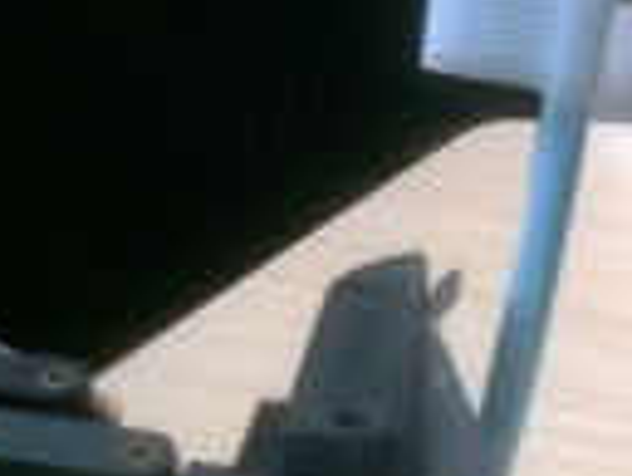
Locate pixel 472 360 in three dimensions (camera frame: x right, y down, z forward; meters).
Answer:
(0.064, 0.049, 0.423)

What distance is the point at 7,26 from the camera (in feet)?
4.364

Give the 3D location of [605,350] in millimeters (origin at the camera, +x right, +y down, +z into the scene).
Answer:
(112, 43, 397)

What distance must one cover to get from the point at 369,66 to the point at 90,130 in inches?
18.10

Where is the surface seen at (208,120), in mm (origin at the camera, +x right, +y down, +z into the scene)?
(-141, -161, 1511)

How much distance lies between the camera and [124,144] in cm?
143.9

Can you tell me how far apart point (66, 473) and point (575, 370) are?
0.273 m

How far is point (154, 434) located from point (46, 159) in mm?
1254

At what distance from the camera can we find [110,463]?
154 millimetres

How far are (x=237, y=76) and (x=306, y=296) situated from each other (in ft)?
3.425

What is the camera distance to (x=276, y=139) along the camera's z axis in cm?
158.8

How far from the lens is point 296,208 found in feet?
5.319

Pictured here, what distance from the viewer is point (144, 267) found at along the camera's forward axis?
147.2cm

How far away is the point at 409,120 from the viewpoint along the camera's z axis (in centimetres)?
165.9

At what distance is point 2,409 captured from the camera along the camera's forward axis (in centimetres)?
16.5

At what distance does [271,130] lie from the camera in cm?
157.8
